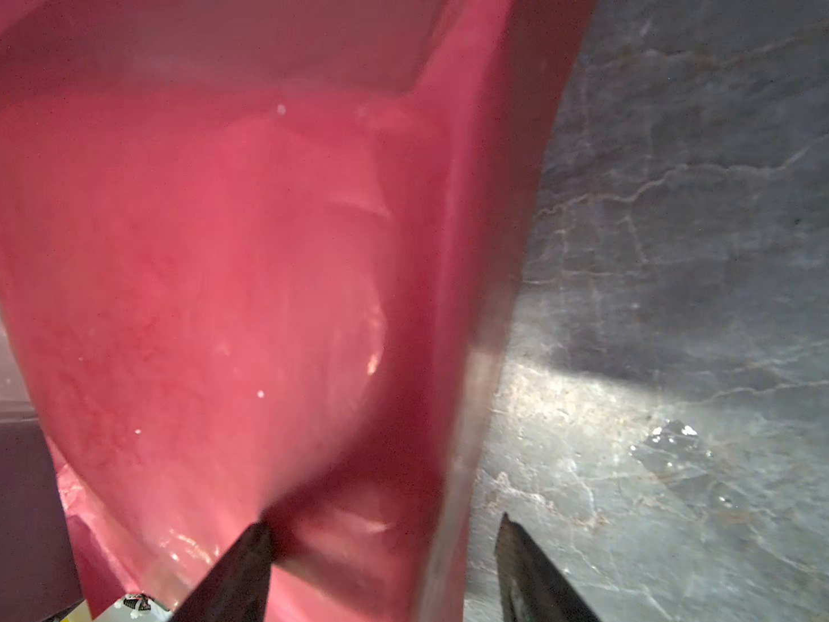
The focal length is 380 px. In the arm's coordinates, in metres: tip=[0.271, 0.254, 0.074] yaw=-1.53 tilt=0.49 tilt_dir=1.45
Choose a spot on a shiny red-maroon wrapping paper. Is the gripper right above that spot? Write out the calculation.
Shiny red-maroon wrapping paper: pixel (251, 178)
Spot straight below the gripper: (456, 409)
Error right in the image ≈ -0.013 m
Error up in the image ≈ 0.080 m
Image right, in the arm's axes = (cos(yaw), sin(yaw)) = (cos(-1.53), sin(-1.53)) = (0.041, -0.999)
Image up, in the arm's axes = (-sin(yaw), cos(yaw)) = (0.999, 0.041)
Move = error right × image right + error up × image up = -0.013 × (0.041, -0.999) + 0.080 × (0.999, 0.041) = (0.079, 0.016) m
Goal = tip + move = (0.271, 0.254) + (0.079, 0.016) = (0.350, 0.270) m
Length of the move = √(0.079² + 0.016²) = 0.081 m
Lined up (within 0.02 m)? 0.081 ≥ 0.02, so no
